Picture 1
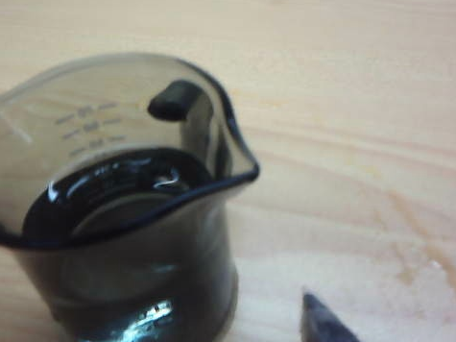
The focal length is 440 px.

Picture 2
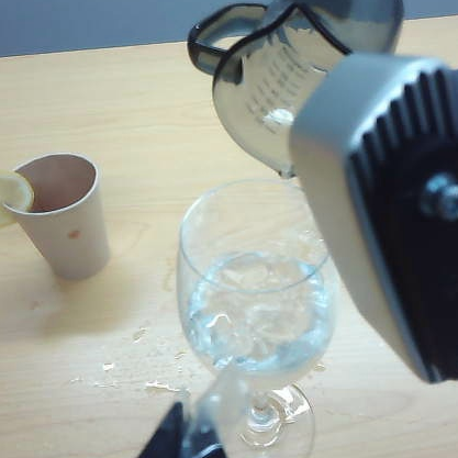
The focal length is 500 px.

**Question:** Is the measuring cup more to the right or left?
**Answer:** Right

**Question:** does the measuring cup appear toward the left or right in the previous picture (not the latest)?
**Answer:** Left

